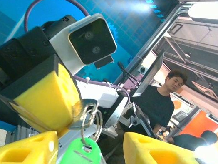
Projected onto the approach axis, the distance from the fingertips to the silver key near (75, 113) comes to 0.8 in.
